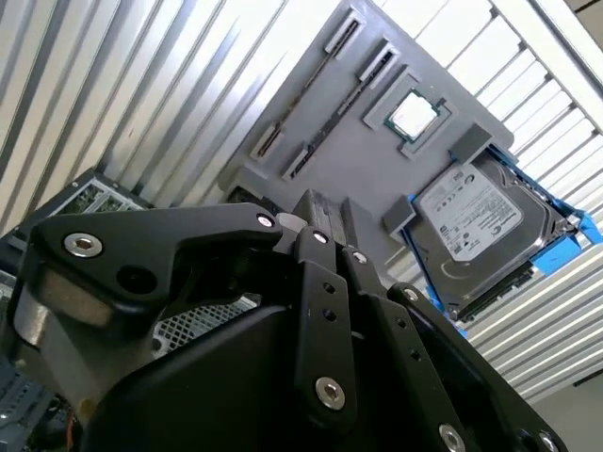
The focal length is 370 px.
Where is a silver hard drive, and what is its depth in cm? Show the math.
Position in the image: (480, 225)
Edge pixels: (430, 281), (524, 183)
Apparent size = sqrt((524 - 430)**2 + (281 - 183)**2) = 136 px
Real size ~ 10.1 cm
Distance = focal length * real size / apparent size = 370 * 10.1 / 136 = 27.5 cm
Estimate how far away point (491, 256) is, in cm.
26.4
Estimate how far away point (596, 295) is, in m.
0.458
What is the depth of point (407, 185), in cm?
37.3
